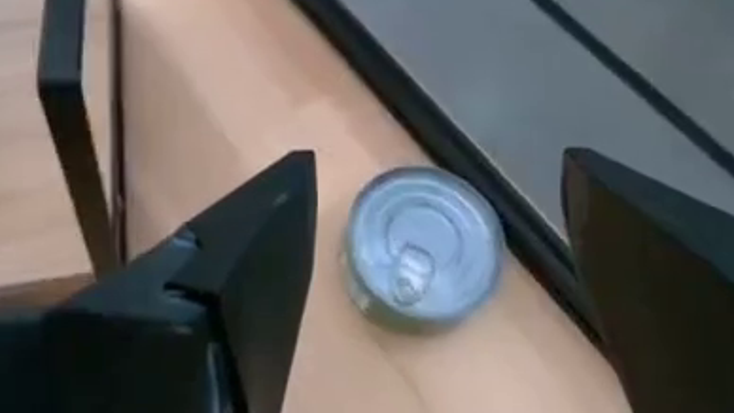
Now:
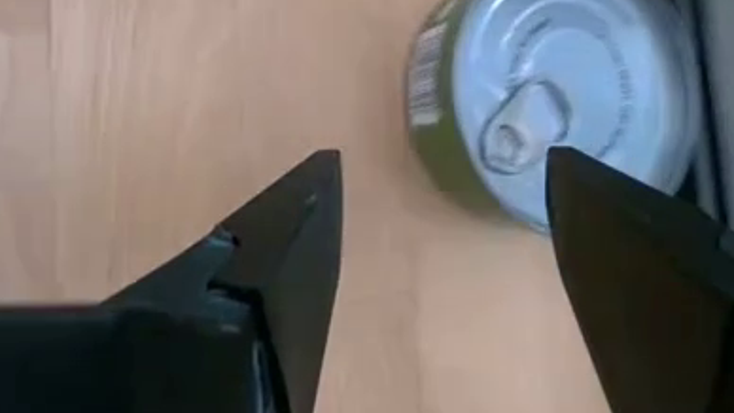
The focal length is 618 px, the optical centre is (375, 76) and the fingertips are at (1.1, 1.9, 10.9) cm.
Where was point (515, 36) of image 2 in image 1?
[381, 229]
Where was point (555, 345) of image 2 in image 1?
[526, 399]
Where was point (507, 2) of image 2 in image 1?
[369, 212]
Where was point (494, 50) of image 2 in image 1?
[373, 242]
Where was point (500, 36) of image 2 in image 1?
[373, 232]
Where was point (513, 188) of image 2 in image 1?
[422, 308]
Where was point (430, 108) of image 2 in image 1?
[363, 296]
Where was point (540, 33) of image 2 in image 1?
[394, 221]
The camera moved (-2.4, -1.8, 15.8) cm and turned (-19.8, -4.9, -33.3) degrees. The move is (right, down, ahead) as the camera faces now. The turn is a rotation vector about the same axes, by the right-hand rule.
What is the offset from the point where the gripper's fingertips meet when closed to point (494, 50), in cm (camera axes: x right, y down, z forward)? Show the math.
Match in image 1: (373, 242)
Lens distortion: small
Corrected for the turn = (373, 242) rotated by (19.8, 4.9, 33.3) degrees = (394, 23)
Parallax in x = 394 - 494 = -100 px
Pixels from centre = 394 - 375 = 19 px
Depth = (focal length × move right - pixels from centre × move ahead) / parallax = (618 × (-2.4) - 19 × 15.8) / (-100) = (-1483.2 - 300.2) / (-100) = -1783.4 / (-100) = 17.8 cm
Right of the camera = (x - centre x) × depth / focal length = (494 - 375) × 17.8 / 618 = 3.4 cm
Down from the camera = (y - centre y) × depth / focal length = (50 - 76) × 17.8 / 618 = -0.7 cm
From the fingertips = (right, down, depth) - fingertips = (3.4, -0.7, 17.8) - (1.1, 1.9, 10.9) = (2.3, -2.6, 6.9) cm
Between the fingers? no
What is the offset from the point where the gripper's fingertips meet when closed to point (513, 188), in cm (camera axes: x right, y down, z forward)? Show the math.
Match in image 1: (422, 308)
Lens distortion: small
Corrected for the turn = (422, 308) rotated by (19.8, 4.9, 33.3) degrees = (400, 99)
Parallax in x = 400 - 513 = -113 px
Pixels from centre = 400 - 375 = 25 px
Depth = (focal length × move right - pixels from centre × move ahead) / parallax = (618 × (-2.4) - 25 × 15.8) / (-113) = (-1483.2 - 395) / (-113) = -1878.2 / (-113) = 16.6 cm
Right of the camera = (x - centre x) × depth / focal length = (513 - 375) × 16.6 / 618 = 3.7 cm
Down from the camera = (y - centre y) × depth / focal length = (188 - 76) × 16.6 / 618 = 3.0 cm
From the fingertips = (right, down, depth) - fingertips = (3.7, 3.0, 16.6) - (1.1, 1.9, 10.9) = (2.6, 1.1, 5.7) cm
Between the fingers? no
